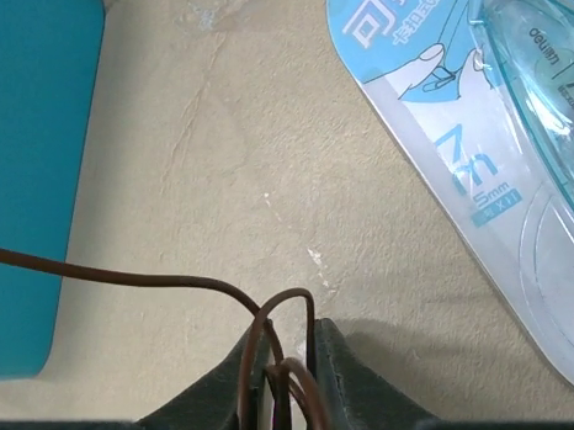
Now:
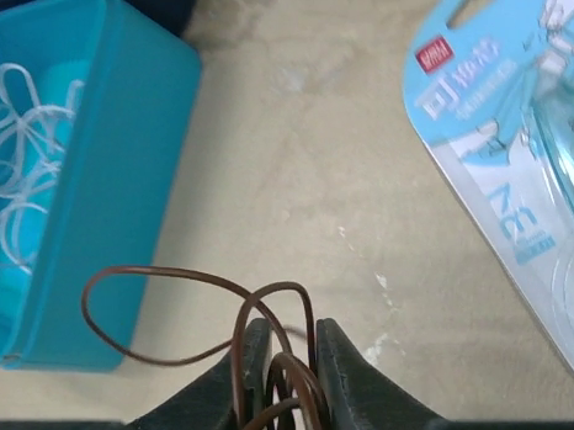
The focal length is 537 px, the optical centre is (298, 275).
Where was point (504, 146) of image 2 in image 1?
[452, 74]
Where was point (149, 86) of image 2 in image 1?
[35, 38]
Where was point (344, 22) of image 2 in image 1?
out of view
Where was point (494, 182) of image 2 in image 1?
[442, 124]
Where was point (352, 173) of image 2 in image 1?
[275, 125]
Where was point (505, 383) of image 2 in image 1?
[467, 379]
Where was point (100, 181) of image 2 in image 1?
out of view
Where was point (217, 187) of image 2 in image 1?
[129, 155]
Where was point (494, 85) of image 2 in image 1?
out of view
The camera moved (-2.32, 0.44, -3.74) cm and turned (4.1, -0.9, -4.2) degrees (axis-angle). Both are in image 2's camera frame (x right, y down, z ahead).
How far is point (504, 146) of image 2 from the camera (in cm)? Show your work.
Same point in image 1: (452, 74)
Lens distortion: small
Corrected for the turn = (452, 74) rotated by (-4.1, 0.9, 4.2) degrees = (470, 128)
Parallax in x = 470 − 504 = -34 px
Pixels from centre = 470 − 298 = 172 px
Depth = (focal length × move right − pixels from centre × move ahead) / parallax = (537 × (-2.32) − 172 × (-3.74)) / (-34) = (-1245.84 − (-643.28)) / (-34) = -602.56 / (-34) = 17.7 cm
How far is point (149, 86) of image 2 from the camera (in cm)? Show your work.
Same point in image 1: (35, 38)
Lens distortion: small
Corrected for the turn = (35, 38) rotated by (-4.1, 0.9, 4.2) degrees = (69, 67)
Parallax in x = 69 − 149 = -80 px
Pixels from centre = 69 − 298 = -229 px
Depth = (focal length × move right − pixels from centre × move ahead) / parallax = (537 × (-2.32) − (-229) × (-3.74)) / (-80) = (-1245.84 − 856.46) / (-80) = -2102.3 / (-80) = 26.3 cm
